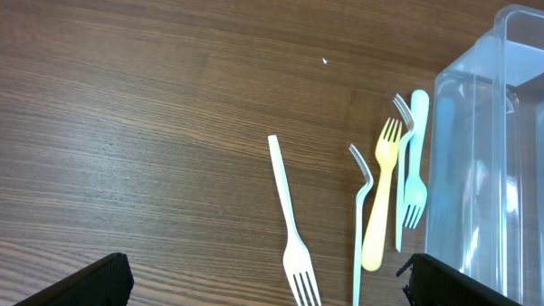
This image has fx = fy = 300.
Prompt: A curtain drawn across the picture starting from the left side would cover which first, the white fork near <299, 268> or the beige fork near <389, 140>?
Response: the white fork

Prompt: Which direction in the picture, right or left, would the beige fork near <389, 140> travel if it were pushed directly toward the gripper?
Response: left

